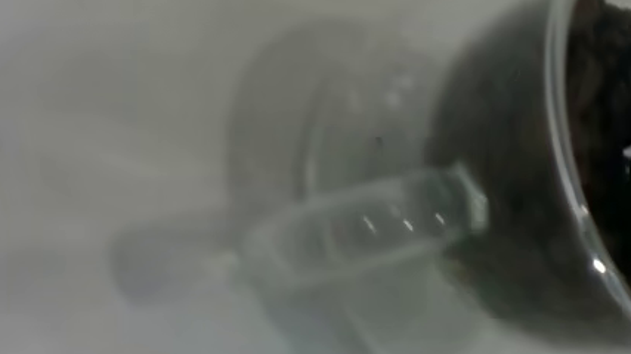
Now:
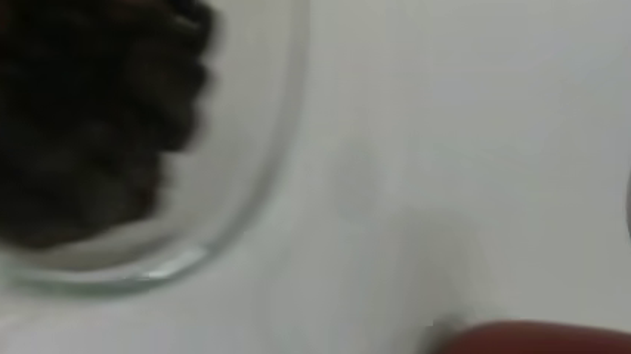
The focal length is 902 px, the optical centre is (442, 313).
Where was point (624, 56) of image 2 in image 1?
out of view
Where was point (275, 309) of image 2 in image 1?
out of view
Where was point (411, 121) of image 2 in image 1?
out of view
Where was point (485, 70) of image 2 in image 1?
out of view
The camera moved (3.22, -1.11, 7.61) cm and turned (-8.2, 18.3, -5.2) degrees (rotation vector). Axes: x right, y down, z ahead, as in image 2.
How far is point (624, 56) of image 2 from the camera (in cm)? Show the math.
Match in image 1: out of view, so can't triangulate
Depth by eye ~ 70.5 cm
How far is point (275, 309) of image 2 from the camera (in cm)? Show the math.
Match in image 1: out of view, so can't triangulate
Depth by eye ~ 27.1 cm
